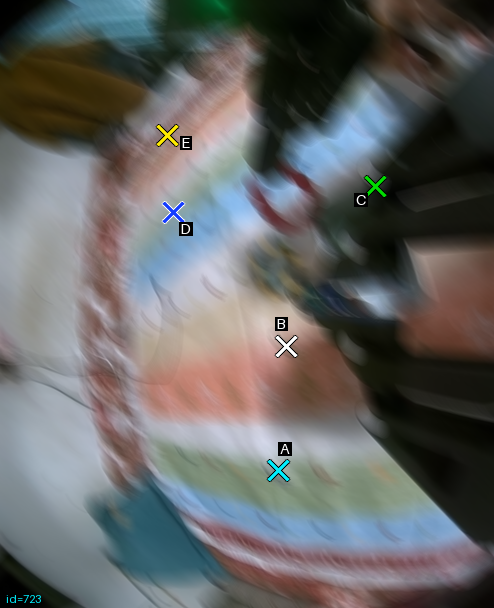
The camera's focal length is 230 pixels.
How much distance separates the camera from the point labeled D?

53.8 centimeters.

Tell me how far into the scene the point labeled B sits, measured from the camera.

31.3 centimeters.

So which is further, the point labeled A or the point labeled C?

The point labeled A.

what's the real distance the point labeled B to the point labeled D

43.6 centimeters.

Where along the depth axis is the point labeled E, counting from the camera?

69.4 centimeters.

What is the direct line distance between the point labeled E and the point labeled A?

104.7 centimeters.

